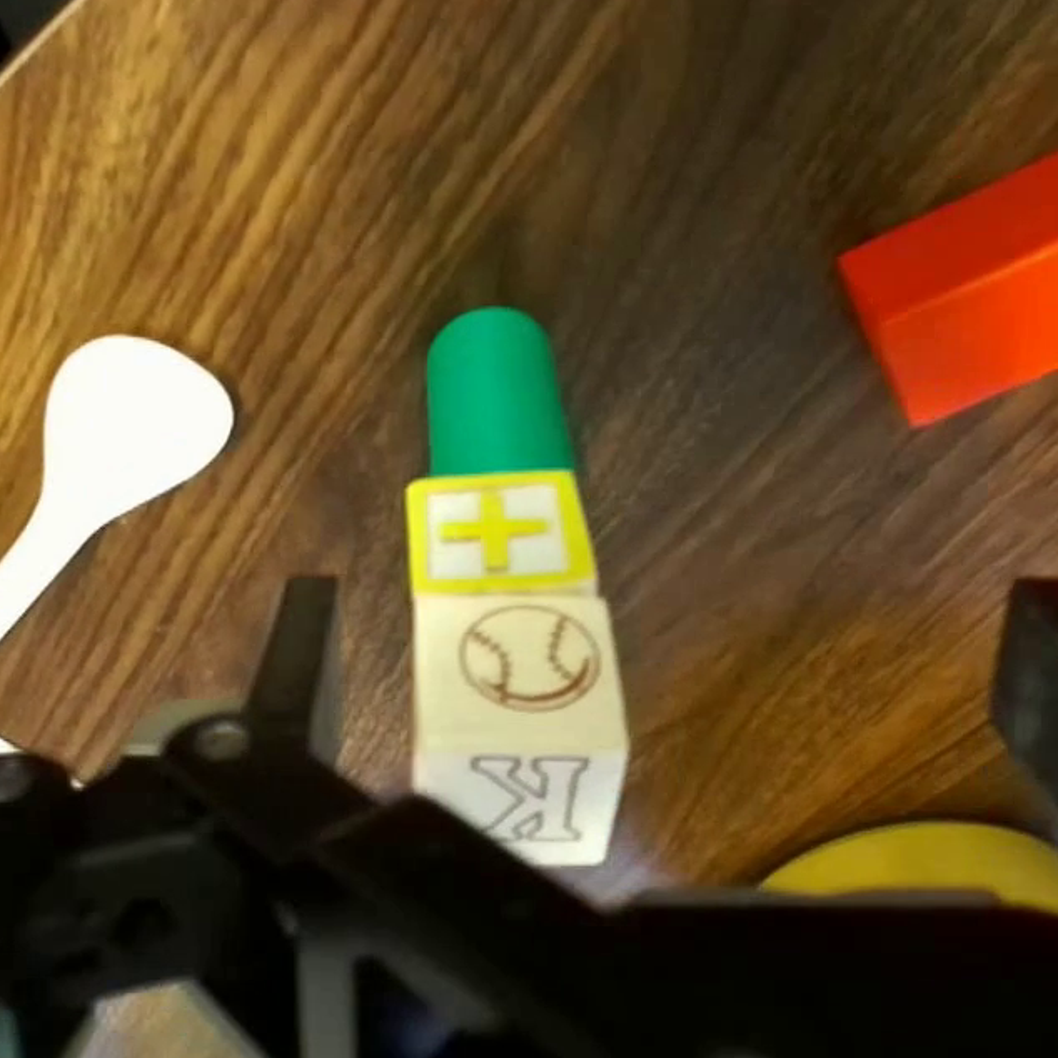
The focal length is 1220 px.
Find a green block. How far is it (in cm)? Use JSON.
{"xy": [498, 424], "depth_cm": 23.2}
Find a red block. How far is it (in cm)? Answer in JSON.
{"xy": [1047, 266], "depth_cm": 22.7}
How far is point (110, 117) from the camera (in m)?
0.233
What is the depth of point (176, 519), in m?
0.297
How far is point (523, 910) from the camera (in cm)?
8.6
